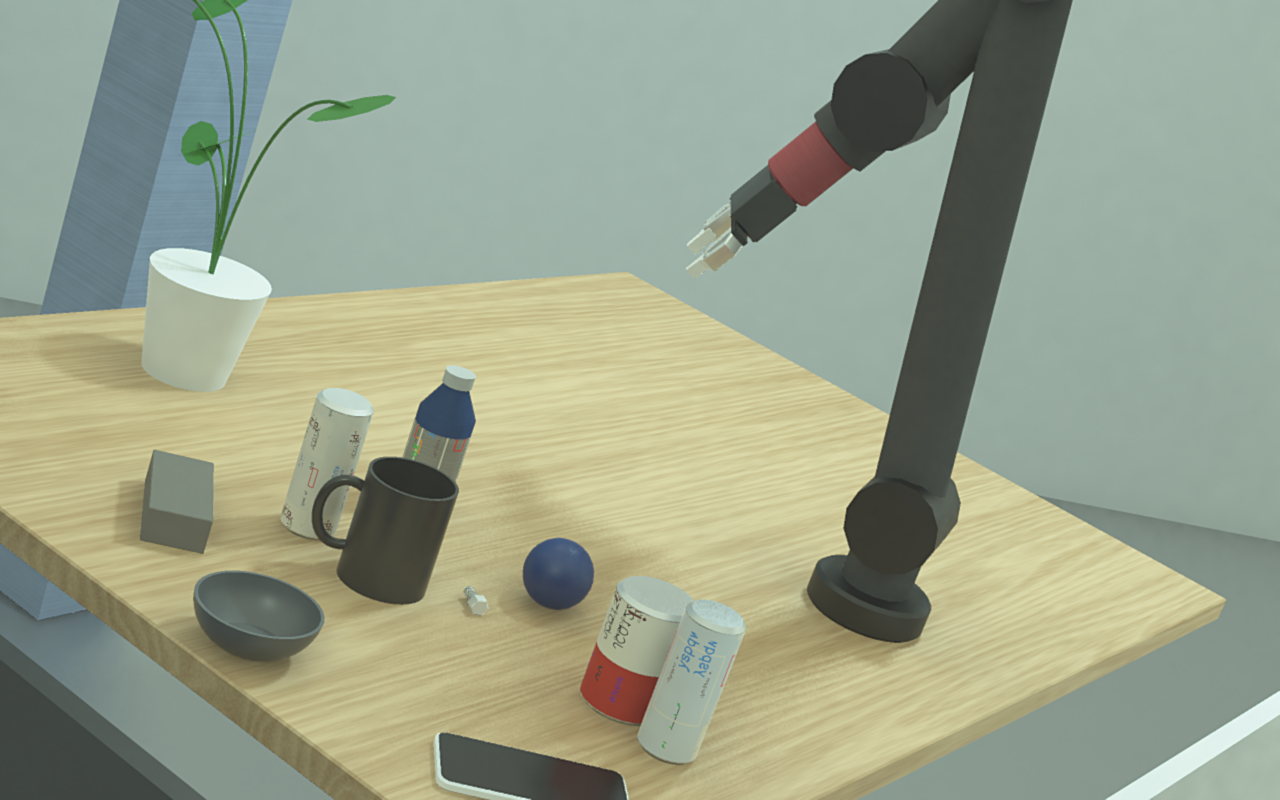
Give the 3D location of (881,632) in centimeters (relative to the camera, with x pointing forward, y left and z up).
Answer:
(217.1, -24.4, -23.5)

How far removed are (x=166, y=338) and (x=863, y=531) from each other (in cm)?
72.9

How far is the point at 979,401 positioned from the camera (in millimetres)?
5225

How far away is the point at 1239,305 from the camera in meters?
5.346

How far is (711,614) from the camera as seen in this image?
176.6 centimetres

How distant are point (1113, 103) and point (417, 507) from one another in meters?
3.468

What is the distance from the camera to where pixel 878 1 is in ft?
15.392

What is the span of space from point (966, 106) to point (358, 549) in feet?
2.378

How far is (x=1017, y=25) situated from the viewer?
201.9 centimetres

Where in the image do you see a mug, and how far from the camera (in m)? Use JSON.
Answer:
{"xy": [391, 528], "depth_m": 1.870}

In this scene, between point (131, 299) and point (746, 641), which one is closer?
point (746, 641)

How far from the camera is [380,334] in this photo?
2.530 meters

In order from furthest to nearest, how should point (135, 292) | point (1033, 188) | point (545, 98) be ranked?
point (1033, 188), point (545, 98), point (135, 292)

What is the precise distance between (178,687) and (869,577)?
4.563ft

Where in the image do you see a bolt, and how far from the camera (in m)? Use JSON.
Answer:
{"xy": [475, 601], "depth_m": 1.926}

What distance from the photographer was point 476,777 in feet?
5.431

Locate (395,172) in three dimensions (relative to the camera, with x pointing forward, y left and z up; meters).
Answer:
(4.514, 0.514, 0.479)

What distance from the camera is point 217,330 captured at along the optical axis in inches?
84.98

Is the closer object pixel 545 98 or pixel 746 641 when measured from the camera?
pixel 746 641
